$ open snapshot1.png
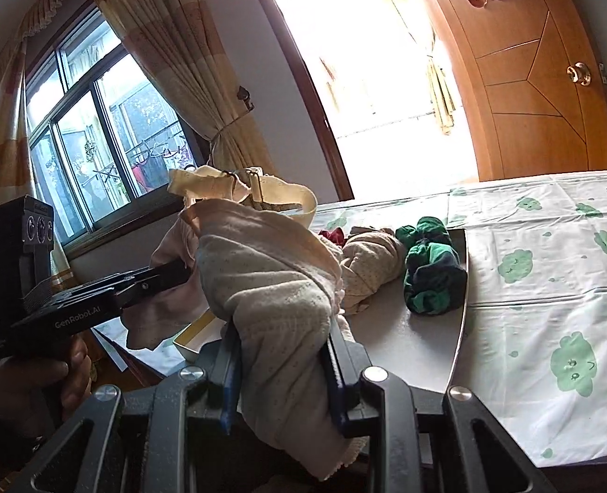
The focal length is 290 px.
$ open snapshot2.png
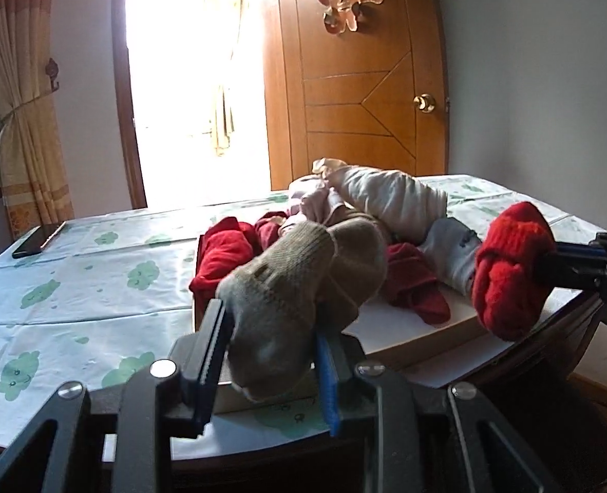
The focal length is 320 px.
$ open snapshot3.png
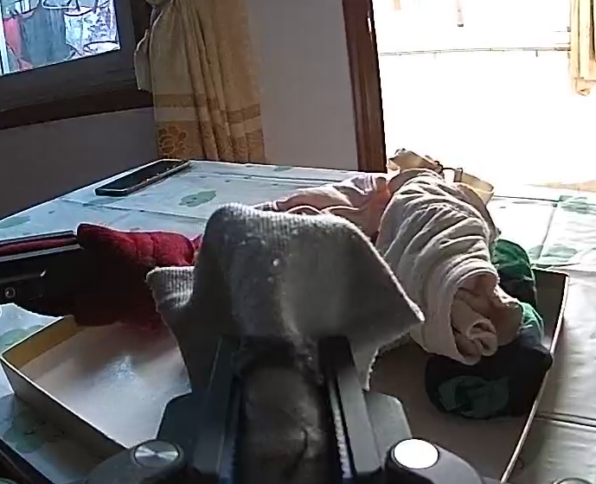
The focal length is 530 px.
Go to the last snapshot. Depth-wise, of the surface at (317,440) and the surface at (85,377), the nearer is the surface at (317,440).
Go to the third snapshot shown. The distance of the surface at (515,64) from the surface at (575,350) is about 105.0 inches.
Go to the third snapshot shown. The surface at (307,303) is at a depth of 4.8 inches.
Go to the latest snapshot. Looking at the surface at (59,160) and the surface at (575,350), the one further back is the surface at (59,160).
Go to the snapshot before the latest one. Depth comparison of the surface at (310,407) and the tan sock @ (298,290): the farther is the surface at (310,407).
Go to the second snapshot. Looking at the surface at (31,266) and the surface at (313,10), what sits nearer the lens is the surface at (31,266).
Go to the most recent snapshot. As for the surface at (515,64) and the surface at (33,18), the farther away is the surface at (515,64).
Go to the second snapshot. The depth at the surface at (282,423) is 7.0 inches.
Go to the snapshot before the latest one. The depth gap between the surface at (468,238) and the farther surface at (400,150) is 31.2 inches.
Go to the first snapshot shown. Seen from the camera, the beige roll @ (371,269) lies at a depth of 11.5 inches.
